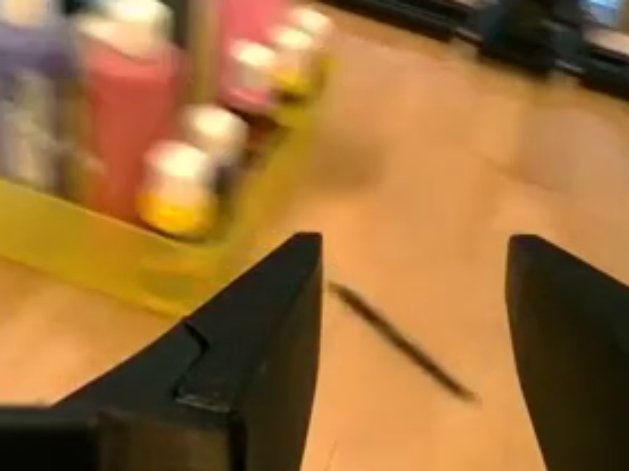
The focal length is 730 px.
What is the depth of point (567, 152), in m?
0.643
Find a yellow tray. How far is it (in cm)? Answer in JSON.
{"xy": [19, 224], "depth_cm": 40.3}
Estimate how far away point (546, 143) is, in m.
0.651
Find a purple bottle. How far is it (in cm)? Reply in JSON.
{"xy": [25, 39], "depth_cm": 37.3}
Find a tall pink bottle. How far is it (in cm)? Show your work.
Position in the image: (129, 55)
Edge pixels: (89, 107), (177, 101)
Size in pixels = √((177 - 89)² + (107 - 101)²) = 88 px
Physical size ≈ 4.4 cm
Depth = focal length × physical size / size in pixels = 730 × 4.4 / 88 = 36.5 cm
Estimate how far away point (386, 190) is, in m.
0.553
